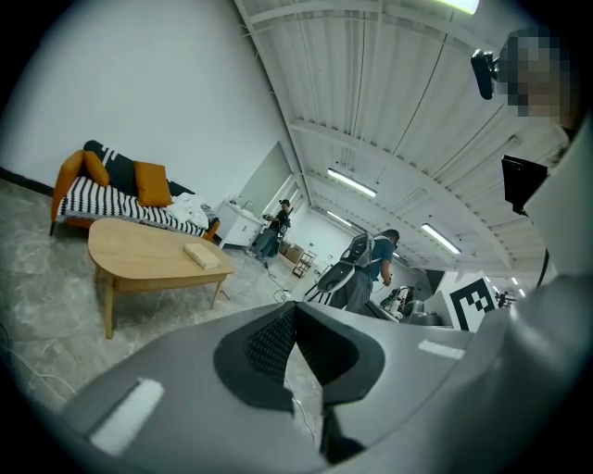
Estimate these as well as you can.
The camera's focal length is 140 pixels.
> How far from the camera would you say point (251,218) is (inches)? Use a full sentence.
The z-distance from the camera to point (251,218) is 99.1in.
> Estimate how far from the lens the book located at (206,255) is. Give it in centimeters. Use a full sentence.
The camera sees the book located at (206,255) at a depth of 82.3cm.
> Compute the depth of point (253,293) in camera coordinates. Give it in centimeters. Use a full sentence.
Point (253,293) is at a depth of 169.0cm.
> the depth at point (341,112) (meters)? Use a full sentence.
The z-distance from the camera to point (341,112) is 1.700m.
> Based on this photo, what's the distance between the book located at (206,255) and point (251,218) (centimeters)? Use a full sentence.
The distance from the book located at (206,255) to point (251,218) is 175.6cm.
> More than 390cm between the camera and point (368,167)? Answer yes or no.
No.
